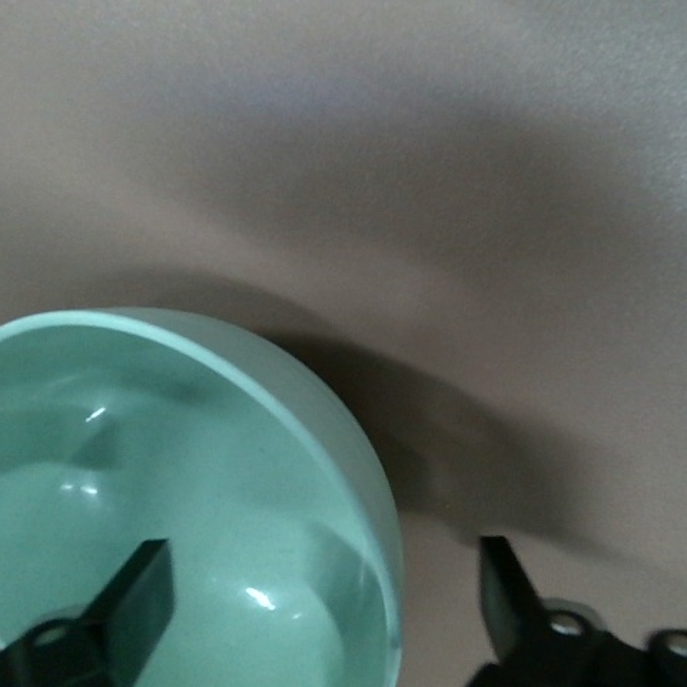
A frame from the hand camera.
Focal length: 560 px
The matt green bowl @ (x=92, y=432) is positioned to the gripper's left.
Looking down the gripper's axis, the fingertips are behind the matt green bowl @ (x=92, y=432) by 24 millimeters.
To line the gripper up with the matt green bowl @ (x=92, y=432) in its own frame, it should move 80 millimeters left and 28 millimeters up.
